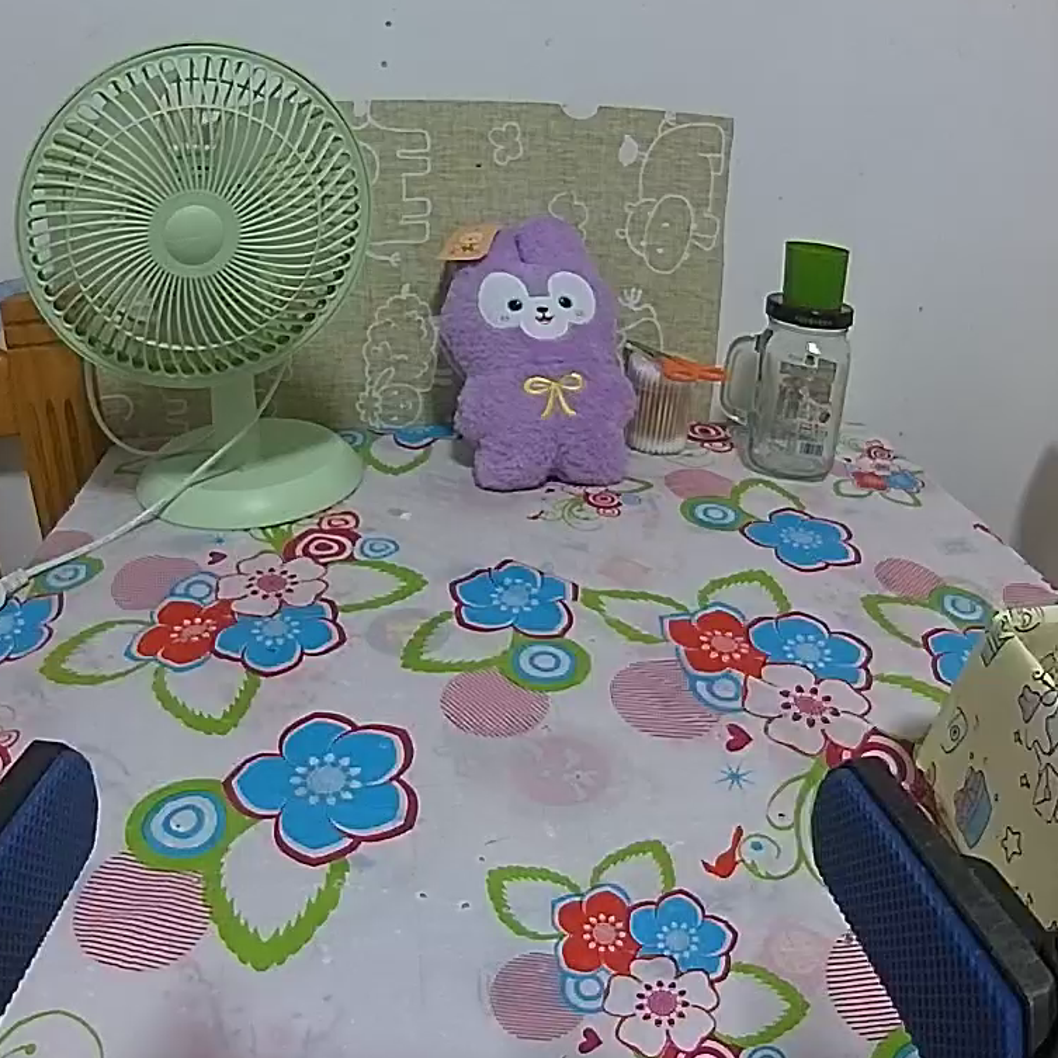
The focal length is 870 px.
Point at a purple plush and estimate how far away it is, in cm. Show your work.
Location: (529, 323)
Opposite edges: (462, 369), (618, 343)
Size in pixels = √((618 − 462)² + (369 − 343)²) = 158 px
Actual size ≈ 12.3 cm
Distance = focal length × actual size ÷ size in pixels = 870 × 12.3 ÷ 158 = 67.7 cm
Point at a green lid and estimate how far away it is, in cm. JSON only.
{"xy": [810, 266], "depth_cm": 60.2}
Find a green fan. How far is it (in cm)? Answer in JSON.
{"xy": [194, 203], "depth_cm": 45.2}
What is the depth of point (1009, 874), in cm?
26.0
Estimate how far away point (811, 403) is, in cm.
63.6
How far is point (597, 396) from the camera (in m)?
0.64
